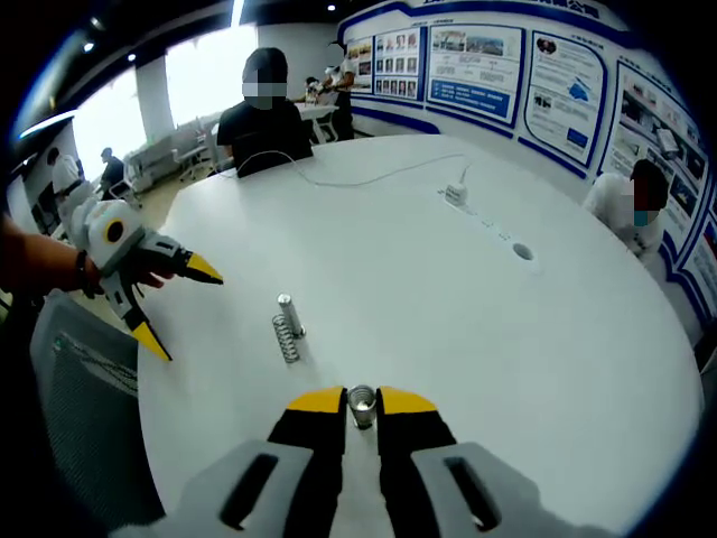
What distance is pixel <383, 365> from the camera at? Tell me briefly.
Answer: Measured from the camera, pixel <383, 365> is 21.2 cm away.
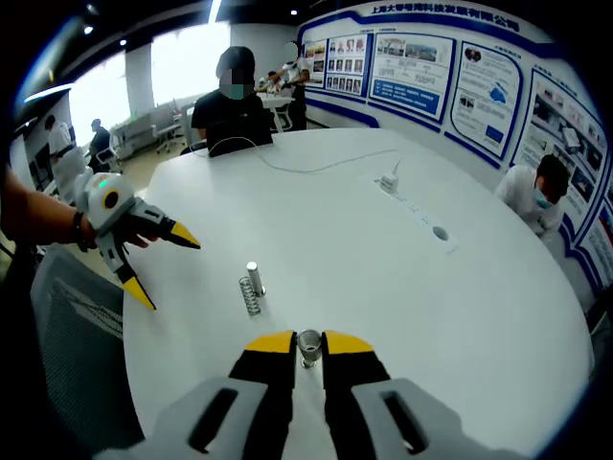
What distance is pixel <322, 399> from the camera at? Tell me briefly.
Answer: Measured from the camera, pixel <322, 399> is 16.2 cm away.
